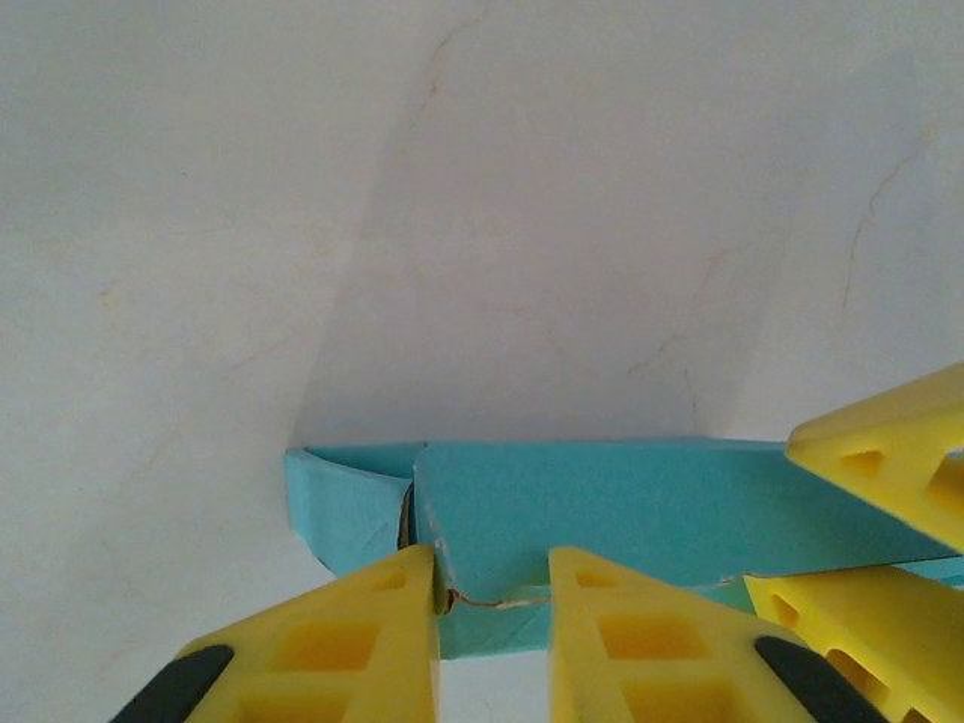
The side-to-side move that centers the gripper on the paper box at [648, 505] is 3.3 centimetres to the right.
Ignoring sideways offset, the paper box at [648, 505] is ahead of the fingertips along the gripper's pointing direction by 2.9 centimetres.
